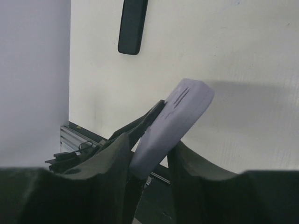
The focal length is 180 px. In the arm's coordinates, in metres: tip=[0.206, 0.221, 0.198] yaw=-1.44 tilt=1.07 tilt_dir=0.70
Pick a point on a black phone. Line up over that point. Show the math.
Black phone: pixel (133, 26)
Where the gripper would land: (235, 121)
Offset right in the image ≈ -0.225 m
Offset up in the image ≈ 0.208 m
Image right, in the arm's axes = (cos(yaw), sin(yaw)) = (cos(-1.44), sin(-1.44)) = (0.130, -0.991)
Image up, in the arm's axes = (-sin(yaw), cos(yaw)) = (0.991, 0.130)
Move = offset right × image right + offset up × image up = -0.225 × (0.130, -0.991) + 0.208 × (0.991, 0.130) = (0.177, 0.250) m
Goal = tip + move = (0.206, 0.221) + (0.177, 0.250) = (0.383, 0.471) m
Distance to move = √(0.177² + 0.250²) = 0.306 m
Lined up before moving (within 0.02 m)? 0.306 ≥ 0.02, so no
